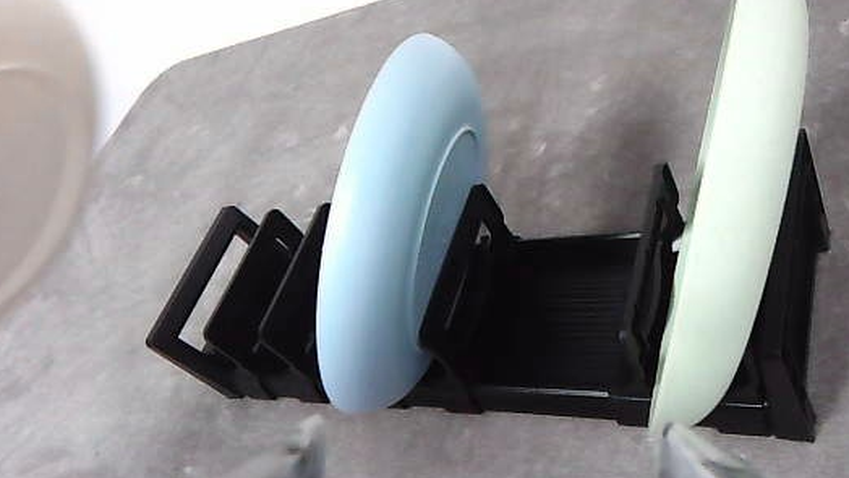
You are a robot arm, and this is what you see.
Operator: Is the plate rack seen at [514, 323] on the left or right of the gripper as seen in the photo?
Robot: right
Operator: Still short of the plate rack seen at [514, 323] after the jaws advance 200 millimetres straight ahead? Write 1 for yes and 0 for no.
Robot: 1
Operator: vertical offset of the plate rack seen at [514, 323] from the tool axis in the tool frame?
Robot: down 100 millimetres
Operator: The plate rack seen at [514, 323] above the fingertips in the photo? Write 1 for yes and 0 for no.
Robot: 1
